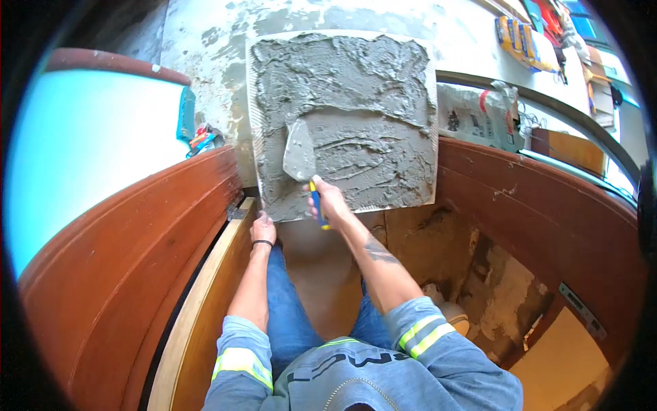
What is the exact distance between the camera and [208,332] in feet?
1.171

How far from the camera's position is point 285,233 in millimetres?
1362

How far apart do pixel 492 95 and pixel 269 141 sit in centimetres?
68.4

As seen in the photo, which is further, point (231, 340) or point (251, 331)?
point (251, 331)

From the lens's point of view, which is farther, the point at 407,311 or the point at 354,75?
the point at 354,75

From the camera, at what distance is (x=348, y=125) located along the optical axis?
57.0cm

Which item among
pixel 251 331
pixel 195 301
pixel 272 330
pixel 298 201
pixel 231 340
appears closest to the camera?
pixel 231 340

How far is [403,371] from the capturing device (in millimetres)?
205

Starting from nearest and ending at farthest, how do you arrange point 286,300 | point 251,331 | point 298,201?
point 251,331, point 286,300, point 298,201

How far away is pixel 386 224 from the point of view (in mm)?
1136

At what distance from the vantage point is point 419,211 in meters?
1.067

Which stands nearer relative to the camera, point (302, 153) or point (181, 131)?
point (302, 153)

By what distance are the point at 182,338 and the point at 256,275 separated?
0.743 ft

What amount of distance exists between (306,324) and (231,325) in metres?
0.284

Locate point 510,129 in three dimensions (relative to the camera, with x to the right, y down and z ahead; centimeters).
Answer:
(50.1, -23.4, 40.3)

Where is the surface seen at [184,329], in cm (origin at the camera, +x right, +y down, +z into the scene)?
(-28.3, 22.3, 27.7)

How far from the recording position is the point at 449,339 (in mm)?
222

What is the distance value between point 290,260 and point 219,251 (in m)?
0.848

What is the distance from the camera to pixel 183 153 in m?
0.622

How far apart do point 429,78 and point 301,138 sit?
1.507 feet

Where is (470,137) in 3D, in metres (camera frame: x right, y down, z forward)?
(0.488, -0.266, 0.599)

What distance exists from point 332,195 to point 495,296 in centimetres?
144.3

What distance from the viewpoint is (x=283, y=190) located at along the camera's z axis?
616 mm
